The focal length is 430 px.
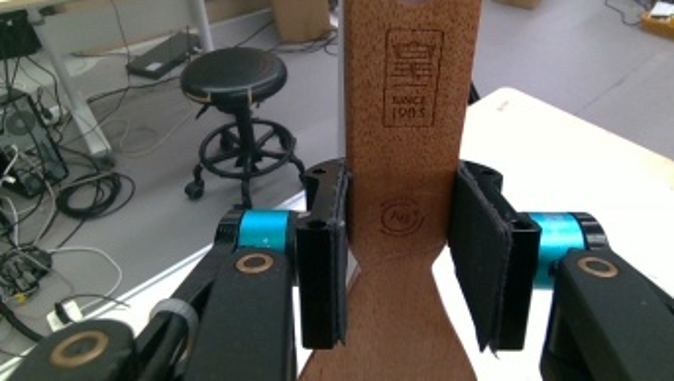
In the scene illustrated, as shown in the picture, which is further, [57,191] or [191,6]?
[191,6]

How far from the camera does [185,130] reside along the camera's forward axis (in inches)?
70.26

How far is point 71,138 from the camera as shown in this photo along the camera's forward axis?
174.0 cm

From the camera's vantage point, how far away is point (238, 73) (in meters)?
1.254

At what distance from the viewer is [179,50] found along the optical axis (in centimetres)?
223.6

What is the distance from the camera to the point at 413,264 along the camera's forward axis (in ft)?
0.325

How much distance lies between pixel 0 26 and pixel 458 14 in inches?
107.01

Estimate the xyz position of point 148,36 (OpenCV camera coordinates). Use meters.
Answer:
(-0.796, -0.654, 1.814)

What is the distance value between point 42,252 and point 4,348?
28.4 centimetres

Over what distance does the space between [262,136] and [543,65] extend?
1604 mm

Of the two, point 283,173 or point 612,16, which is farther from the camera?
point 612,16

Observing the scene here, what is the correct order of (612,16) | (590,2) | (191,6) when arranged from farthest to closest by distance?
(590,2) > (612,16) > (191,6)

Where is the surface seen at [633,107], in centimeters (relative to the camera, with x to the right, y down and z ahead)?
(141.9, -39.9, 194.3)

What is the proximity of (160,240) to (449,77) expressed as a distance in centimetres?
141.6

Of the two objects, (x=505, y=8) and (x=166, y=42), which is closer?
(x=166, y=42)

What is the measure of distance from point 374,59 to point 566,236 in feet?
0.161

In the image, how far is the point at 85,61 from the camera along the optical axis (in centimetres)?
222.1

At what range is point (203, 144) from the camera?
4.906 ft

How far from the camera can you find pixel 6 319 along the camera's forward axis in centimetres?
117.2

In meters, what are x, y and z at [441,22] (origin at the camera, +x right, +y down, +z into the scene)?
(0.020, -0.033, 0.080)

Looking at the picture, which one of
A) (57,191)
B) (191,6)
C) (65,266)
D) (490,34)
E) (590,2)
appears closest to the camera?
(65,266)

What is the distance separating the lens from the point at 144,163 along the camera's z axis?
1.636 metres

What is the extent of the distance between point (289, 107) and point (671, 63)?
212.9cm
